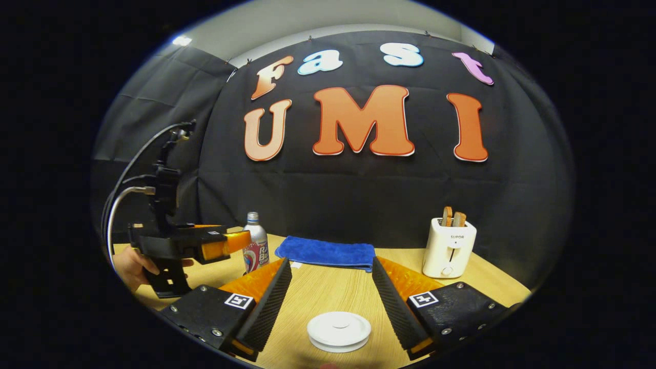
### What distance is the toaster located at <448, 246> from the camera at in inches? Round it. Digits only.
12

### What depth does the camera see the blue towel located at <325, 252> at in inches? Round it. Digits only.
21

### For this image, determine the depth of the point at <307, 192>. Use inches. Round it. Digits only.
25

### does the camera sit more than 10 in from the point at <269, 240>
yes

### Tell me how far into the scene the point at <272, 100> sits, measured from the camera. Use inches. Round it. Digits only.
27

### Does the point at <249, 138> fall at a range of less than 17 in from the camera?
no

